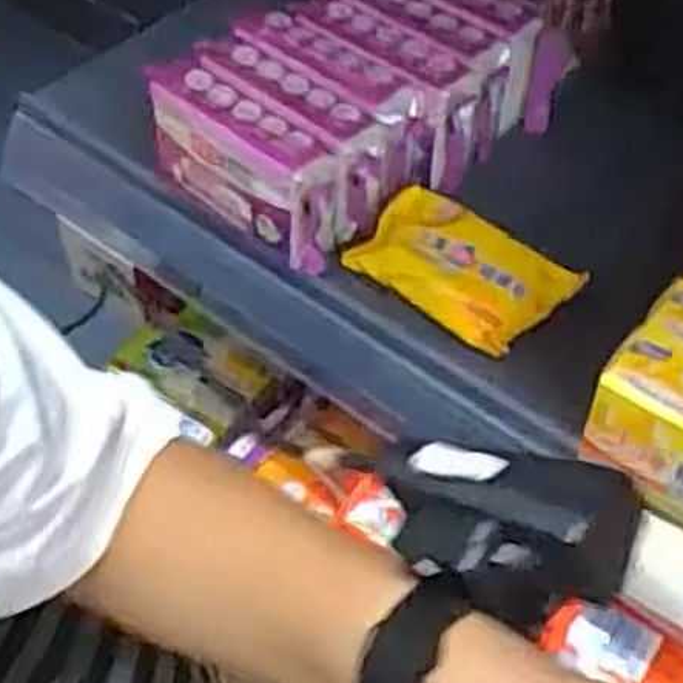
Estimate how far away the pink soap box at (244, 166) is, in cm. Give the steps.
Opposite edges: (148, 90), (338, 224)
Physical size ≈ 12.6 cm
Size in the image = √((338 - 148)² + (224 - 90)²) = 232 px
Focal length ≈ 1080 px
Depth = focal length × physical size / size in the image = 1080 × 12.6 / 232 = 58.7 cm
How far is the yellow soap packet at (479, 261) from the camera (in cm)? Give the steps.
Opposite edges: (377, 220), (547, 318)
Physical size ≈ 10.2 cm
Size in the image = √((547 - 377)² + (318 - 220)²) = 196 px
Depth = focal length × physical size / size in the image = 1080 × 10.2 / 196 = 56.2 cm
